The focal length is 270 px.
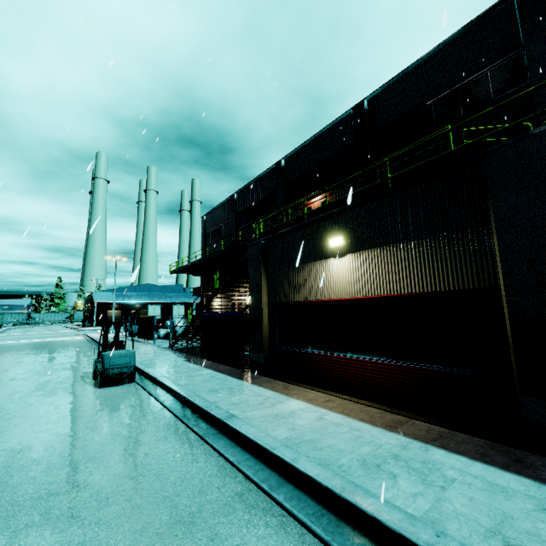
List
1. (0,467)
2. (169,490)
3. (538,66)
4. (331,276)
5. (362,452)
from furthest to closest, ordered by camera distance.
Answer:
(538,66)
(331,276)
(0,467)
(362,452)
(169,490)

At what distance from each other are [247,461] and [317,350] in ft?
14.4

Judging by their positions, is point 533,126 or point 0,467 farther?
point 533,126

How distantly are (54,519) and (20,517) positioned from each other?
1.55ft

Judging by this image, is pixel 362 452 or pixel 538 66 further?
pixel 538 66

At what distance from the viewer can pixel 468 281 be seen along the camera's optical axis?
17.1ft

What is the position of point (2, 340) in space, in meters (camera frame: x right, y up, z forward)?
(-32.06, -8.03, 32.31)

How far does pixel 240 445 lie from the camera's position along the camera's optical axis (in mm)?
4871

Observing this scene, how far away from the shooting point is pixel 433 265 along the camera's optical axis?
574cm

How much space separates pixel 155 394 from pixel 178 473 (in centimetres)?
453

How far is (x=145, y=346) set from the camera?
1919 cm

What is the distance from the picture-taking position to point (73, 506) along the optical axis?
3537 millimetres

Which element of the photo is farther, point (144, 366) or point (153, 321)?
point (153, 321)

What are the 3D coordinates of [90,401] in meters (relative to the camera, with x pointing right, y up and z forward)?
(-5.33, -3.74, 7.95)

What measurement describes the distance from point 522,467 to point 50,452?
7.53 m

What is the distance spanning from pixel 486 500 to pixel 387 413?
264cm

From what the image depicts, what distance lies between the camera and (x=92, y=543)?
294 centimetres

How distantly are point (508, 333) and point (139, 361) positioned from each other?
543 inches

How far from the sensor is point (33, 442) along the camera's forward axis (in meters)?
5.41

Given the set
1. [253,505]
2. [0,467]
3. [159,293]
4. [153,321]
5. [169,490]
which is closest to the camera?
[253,505]

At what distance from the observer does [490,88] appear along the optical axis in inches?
470

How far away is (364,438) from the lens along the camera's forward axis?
457 cm

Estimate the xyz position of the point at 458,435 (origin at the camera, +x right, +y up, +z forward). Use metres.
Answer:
(3.12, -2.73, 4.59)
